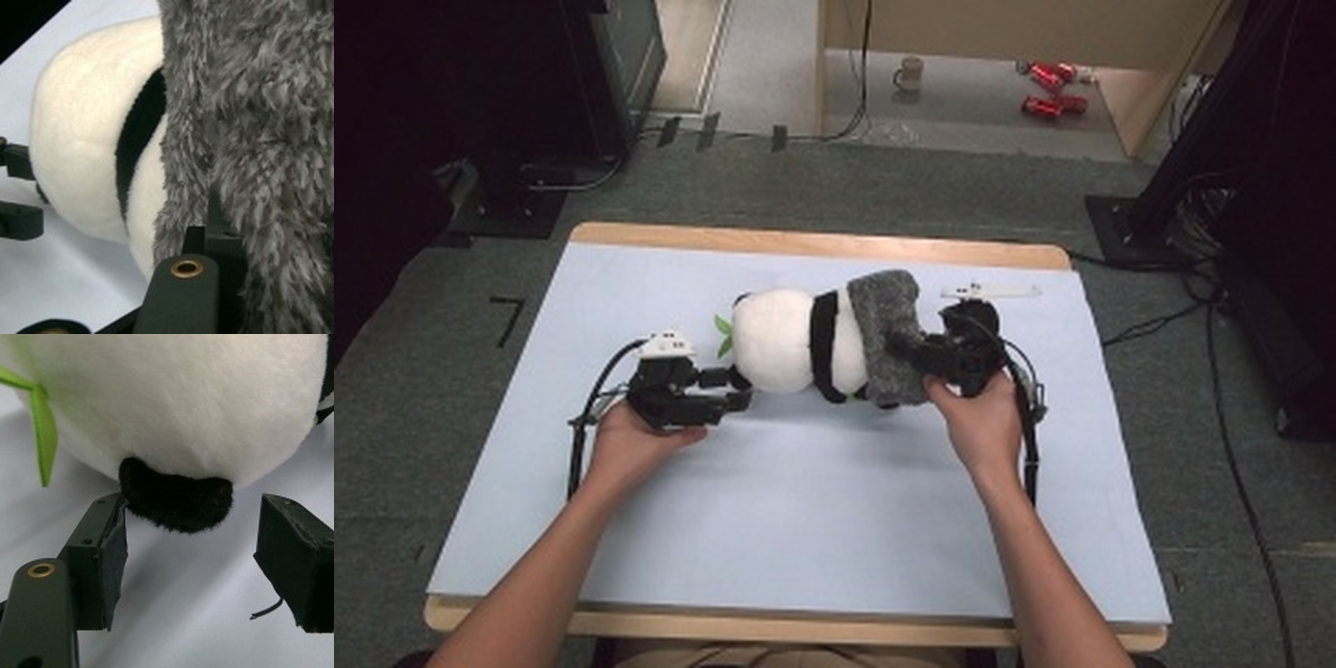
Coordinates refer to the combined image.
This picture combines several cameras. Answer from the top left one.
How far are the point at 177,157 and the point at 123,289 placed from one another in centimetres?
17.8

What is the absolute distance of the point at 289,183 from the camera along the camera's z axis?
3.08 inches

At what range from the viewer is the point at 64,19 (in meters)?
0.532

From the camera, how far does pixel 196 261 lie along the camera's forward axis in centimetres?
7.4

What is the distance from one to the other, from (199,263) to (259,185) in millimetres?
20

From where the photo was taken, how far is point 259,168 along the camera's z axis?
0.081 metres

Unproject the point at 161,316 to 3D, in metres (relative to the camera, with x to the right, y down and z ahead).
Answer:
(-0.001, 0.023, 0.061)

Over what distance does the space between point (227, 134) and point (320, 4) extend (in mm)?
33

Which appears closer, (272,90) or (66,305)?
(272,90)

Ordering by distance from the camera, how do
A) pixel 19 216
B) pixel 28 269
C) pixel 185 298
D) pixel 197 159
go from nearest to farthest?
pixel 185 298
pixel 197 159
pixel 19 216
pixel 28 269

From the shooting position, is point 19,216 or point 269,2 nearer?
point 269,2

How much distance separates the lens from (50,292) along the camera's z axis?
11.47 inches

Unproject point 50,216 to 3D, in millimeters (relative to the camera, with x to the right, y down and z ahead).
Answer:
(-91, 40, 338)

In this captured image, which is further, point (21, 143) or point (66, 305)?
point (21, 143)

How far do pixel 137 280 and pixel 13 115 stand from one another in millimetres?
261

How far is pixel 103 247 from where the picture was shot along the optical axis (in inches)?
11.54

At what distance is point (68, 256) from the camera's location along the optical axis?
0.304 metres

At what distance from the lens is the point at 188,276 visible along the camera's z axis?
7.1 cm

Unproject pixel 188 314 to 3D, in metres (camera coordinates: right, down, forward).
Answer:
(0.003, 0.023, 0.061)

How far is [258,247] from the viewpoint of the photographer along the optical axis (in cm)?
7.7

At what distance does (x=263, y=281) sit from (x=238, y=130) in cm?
3.2

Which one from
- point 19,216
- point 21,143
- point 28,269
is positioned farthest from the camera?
point 21,143

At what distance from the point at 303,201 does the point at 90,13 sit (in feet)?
1.605
